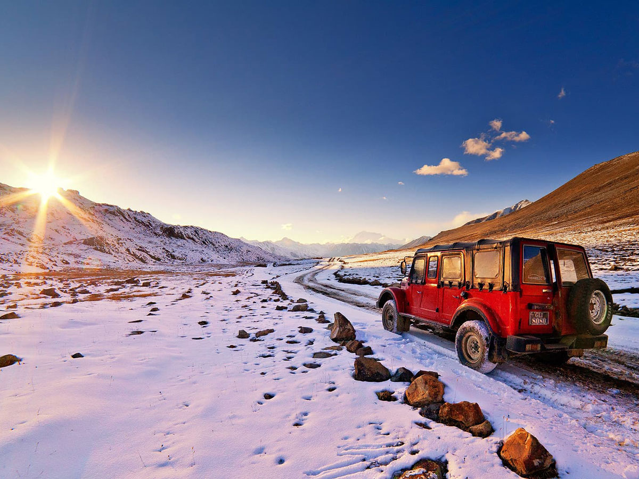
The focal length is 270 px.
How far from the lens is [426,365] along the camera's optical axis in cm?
602

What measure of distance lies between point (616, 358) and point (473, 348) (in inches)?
136

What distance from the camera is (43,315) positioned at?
9227 millimetres

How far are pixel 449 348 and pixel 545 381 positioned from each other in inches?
87.5

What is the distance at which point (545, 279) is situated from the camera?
5.51 meters

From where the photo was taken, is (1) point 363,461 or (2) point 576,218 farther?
(2) point 576,218

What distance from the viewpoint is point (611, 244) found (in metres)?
26.2

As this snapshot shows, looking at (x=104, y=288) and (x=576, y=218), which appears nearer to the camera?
(x=104, y=288)

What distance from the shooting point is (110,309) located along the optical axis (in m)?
11.9

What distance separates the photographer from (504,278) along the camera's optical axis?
5.51 meters

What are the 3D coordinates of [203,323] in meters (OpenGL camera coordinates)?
(-4.42, -3.19, -10.27)

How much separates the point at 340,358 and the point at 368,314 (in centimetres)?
576

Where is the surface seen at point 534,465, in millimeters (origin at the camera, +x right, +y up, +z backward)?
(2280, -2398, -2869)

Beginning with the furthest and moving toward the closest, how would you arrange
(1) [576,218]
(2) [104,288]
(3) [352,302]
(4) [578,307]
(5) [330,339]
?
(1) [576,218], (2) [104,288], (3) [352,302], (5) [330,339], (4) [578,307]

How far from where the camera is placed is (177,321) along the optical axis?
10562mm

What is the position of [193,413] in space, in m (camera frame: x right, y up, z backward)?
(-1.97, -2.72, -4.23)

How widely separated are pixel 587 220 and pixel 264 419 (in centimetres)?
7572

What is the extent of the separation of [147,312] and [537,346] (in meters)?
13.4

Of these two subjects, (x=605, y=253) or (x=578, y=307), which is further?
(x=605, y=253)

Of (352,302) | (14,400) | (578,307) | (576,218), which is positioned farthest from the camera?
(576,218)

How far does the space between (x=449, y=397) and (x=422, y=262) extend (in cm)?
438

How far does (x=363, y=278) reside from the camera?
26.0 m

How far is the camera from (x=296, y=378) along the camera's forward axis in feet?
18.1
